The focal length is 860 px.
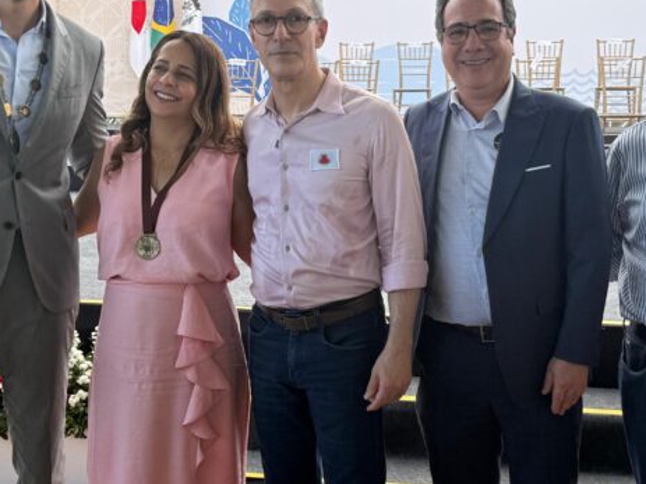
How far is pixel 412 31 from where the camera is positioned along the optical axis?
345 inches

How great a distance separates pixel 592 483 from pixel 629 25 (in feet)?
22.0

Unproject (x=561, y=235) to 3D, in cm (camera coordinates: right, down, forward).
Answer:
(51, -2, 181)

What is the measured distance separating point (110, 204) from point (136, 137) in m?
0.17

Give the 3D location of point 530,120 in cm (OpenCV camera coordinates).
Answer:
(45, -26, 182)

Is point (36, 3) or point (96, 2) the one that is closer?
point (36, 3)

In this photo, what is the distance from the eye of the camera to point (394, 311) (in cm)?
181

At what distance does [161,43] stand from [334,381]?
2.84 ft

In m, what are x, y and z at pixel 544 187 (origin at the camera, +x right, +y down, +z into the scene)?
(0.47, -0.11, 1.79)

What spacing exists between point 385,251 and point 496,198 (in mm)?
261

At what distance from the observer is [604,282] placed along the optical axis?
70.1 inches

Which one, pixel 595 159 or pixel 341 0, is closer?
pixel 595 159

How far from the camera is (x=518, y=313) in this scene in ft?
5.90

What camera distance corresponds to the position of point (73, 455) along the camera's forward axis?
3.05 metres

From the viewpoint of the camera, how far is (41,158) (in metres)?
1.99

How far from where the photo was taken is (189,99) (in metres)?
1.96

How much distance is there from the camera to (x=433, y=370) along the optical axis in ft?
6.31

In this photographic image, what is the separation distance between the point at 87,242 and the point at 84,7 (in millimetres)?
4725

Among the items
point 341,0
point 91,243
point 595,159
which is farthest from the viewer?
point 341,0

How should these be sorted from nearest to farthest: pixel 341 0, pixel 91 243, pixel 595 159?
pixel 595 159 < pixel 91 243 < pixel 341 0

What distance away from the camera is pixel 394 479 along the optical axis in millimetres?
2759

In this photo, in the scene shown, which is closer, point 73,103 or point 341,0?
point 73,103

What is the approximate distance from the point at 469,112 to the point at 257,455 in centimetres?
158
